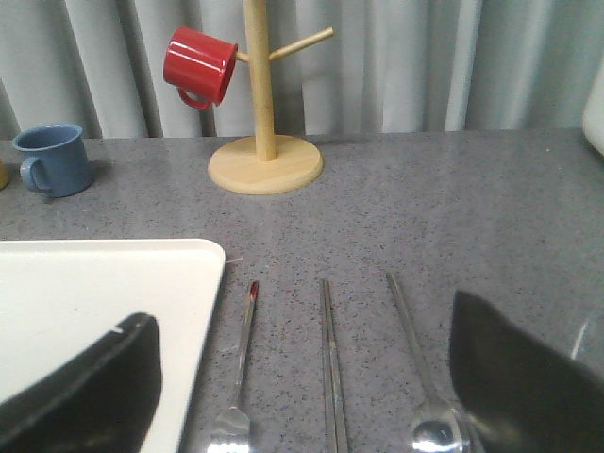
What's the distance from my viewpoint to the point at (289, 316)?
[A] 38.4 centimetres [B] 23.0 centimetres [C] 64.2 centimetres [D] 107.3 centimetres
A
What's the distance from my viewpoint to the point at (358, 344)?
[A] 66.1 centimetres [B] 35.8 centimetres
B
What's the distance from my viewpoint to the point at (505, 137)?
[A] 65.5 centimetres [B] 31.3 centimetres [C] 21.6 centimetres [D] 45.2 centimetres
A
